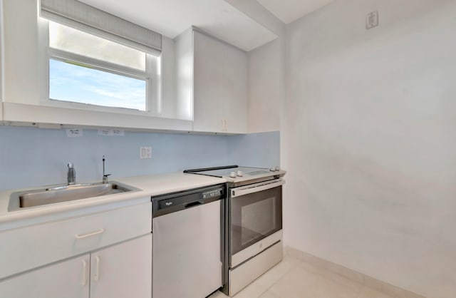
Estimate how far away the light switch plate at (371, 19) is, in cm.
171.0
